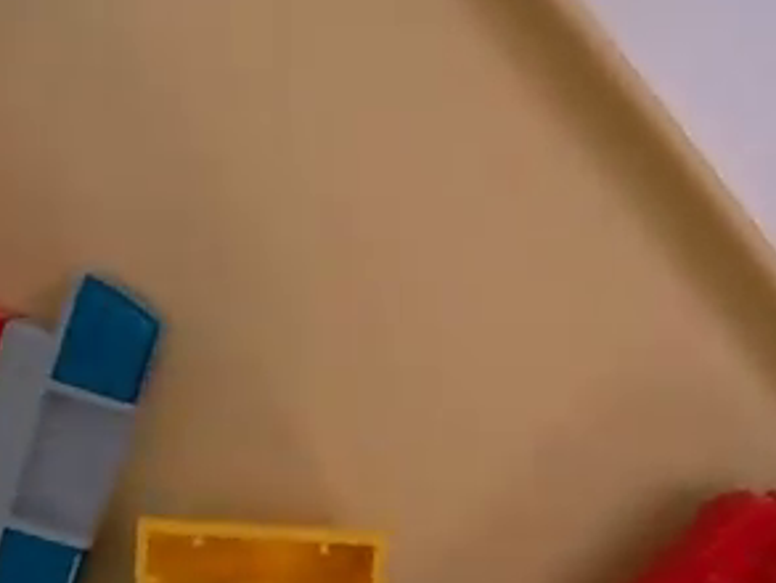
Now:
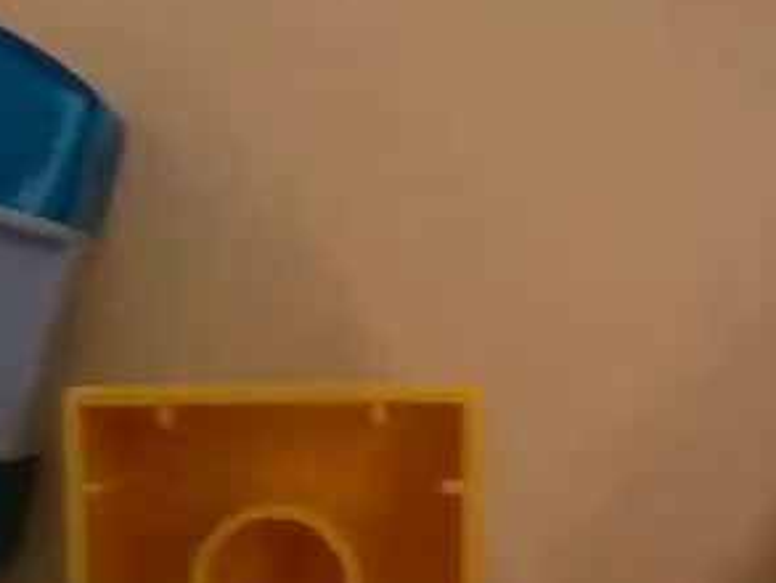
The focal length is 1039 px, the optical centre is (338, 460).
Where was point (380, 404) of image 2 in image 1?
[325, 543]
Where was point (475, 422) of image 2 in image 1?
[380, 555]
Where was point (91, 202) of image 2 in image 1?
[145, 383]
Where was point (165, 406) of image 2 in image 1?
[199, 536]
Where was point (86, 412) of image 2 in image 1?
[150, 534]
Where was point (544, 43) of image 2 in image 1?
[440, 280]
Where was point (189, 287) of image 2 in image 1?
[201, 423]
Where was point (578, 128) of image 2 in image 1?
[460, 336]
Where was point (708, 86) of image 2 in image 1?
[543, 314]
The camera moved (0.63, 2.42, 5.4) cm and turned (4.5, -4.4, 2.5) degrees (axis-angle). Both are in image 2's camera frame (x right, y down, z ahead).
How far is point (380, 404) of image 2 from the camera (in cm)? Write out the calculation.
Same point in image 1: (325, 543)
Lens distortion: small
Corrected for the turn = (325, 543) rotated by (-4.5, 4.4, -2.5) degrees = (411, 625)
Shift in y = 625 - 404 = 221 px
Pixels from centre = 625 - 460 = 165 px
Depth = (focal length * move down - pixels from centre * move ahead) / shift = (1039 * 2.42 - 165 * 5.4) / 221 = (2514.38 - 891) / 221 = 1623.38 / 221 = 7.3 cm
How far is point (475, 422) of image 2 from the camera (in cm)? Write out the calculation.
Same point in image 1: (380, 555)
Lens distortion: small
Corrected for the turn = (380, 555) rotated by (-4.5, 4.4, -2.5) degrees = (467, 635)
Shift in y = 635 - 422 = 213 px
Pixels from centre = 635 - 460 = 175 px
Depth = (focal length * move down - pixels from centre * move ahead) / shift = (1039 * 2.42 - 175 * 5.4) / 213 = (2514.38 - 945) / 213 = 1569.38 / 213 = 7.4 cm
